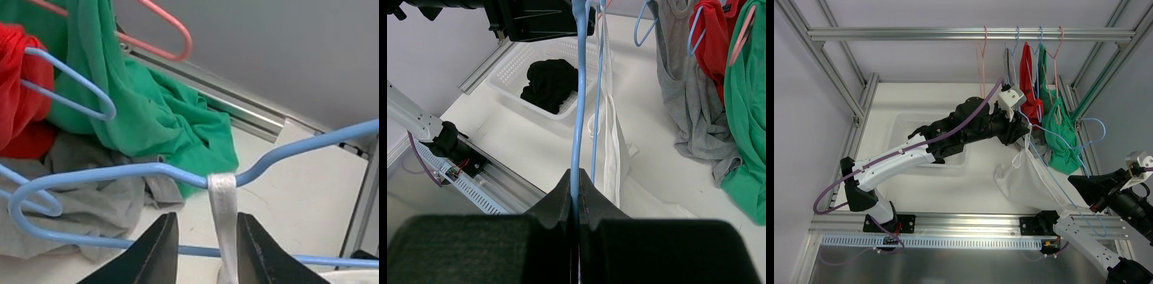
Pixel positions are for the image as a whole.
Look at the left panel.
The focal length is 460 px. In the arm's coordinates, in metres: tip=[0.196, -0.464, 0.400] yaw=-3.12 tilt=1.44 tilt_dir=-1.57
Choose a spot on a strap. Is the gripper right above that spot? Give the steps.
Strap: pixel (225, 203)
Where the gripper would land: (205, 223)
Offset right in the image ≈ 0.004 m
Offset up in the image ≈ 0.003 m
Image right, in the arm's axes = (cos(yaw), sin(yaw)) = (cos(-3.12), sin(-3.12)) = (-1.000, -0.022)
Image up, in the arm's axes = (-sin(yaw), cos(yaw)) = (0.022, -1.000)
Move = offset right × image right + offset up × image up = 0.004 × (-1.000, -0.022) + 0.003 × (0.022, -1.000) = (-0.004, -0.003) m
Goal = tip + move = (0.196, -0.464) + (-0.004, -0.003) = (0.192, -0.467) m
Distance to move = √((-0.004)² + (-0.003)²) = 0.005 m
Lined up (within 0.02 m)? 0.005 < 0.02, so yes
